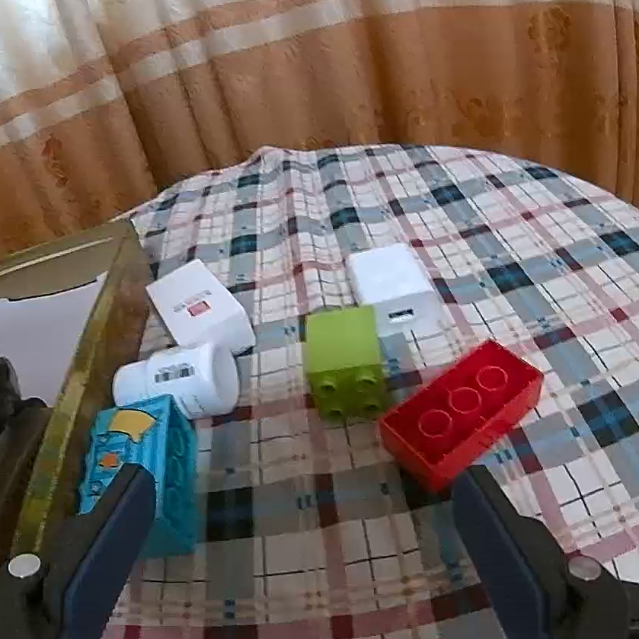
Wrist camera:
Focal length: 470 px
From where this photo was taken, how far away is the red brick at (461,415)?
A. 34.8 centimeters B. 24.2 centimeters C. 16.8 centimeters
C. 16.8 centimeters
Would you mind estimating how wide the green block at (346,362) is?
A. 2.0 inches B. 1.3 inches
B. 1.3 inches
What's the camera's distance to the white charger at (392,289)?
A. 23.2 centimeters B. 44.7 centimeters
A. 23.2 centimeters
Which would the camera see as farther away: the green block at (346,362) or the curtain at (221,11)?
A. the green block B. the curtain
B. the curtain
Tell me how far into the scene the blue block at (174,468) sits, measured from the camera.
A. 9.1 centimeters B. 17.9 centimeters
B. 17.9 centimeters
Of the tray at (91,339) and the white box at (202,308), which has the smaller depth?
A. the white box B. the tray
B. the tray
